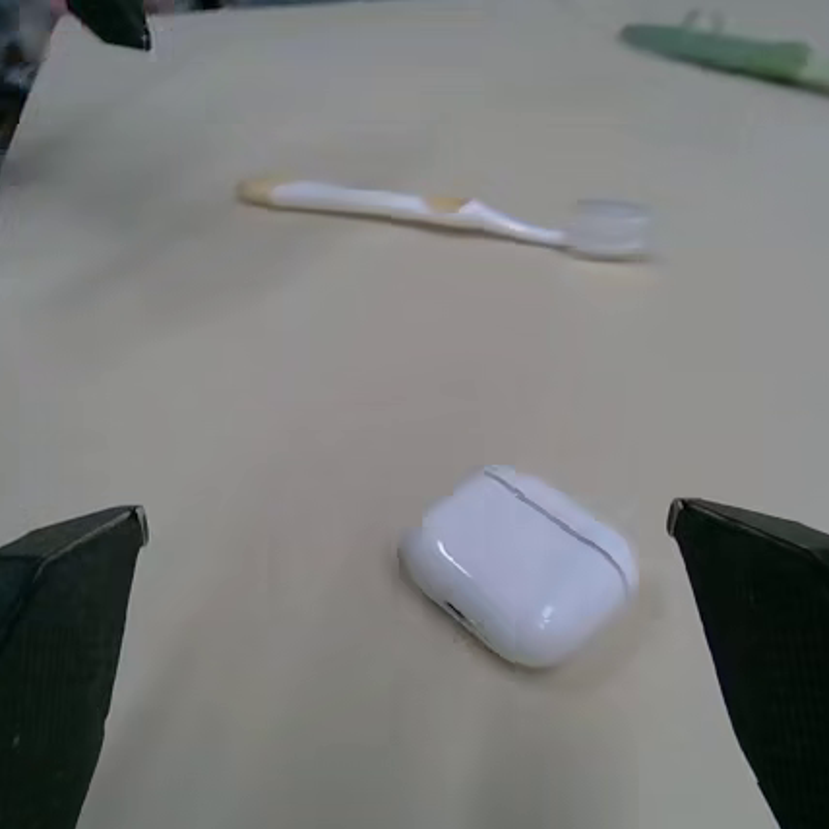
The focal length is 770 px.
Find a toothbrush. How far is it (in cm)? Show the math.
Pixel: (609, 227)
Edge pixels: (251, 204), (645, 232)
Apparent size = √((645 − 251)² + (232 − 204)²) = 395 px
Real size ≈ 17.3 cm
Distance = focal length × real size / apparent size = 770 × 17.3 / 395 = 33.7 cm
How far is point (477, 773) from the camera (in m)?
0.162
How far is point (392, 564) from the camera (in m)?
0.205
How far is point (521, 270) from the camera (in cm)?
31.0
